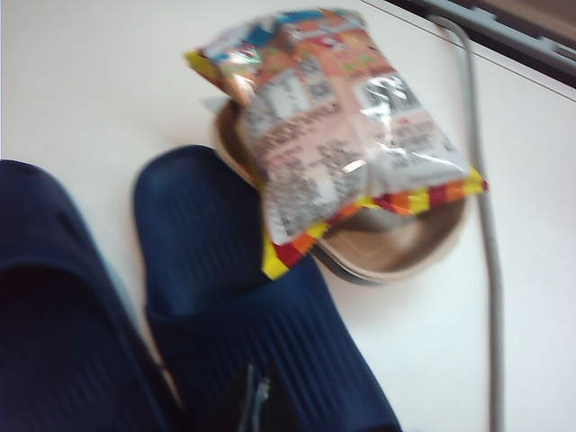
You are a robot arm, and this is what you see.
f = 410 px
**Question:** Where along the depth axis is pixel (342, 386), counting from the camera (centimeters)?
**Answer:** 21.3cm

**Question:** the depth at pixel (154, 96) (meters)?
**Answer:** 0.373m

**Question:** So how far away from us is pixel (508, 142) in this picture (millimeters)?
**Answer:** 351mm

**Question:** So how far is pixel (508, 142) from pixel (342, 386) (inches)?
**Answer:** 10.2in

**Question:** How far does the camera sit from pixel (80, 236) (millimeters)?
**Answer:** 282mm

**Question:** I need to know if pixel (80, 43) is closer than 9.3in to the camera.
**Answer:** nope

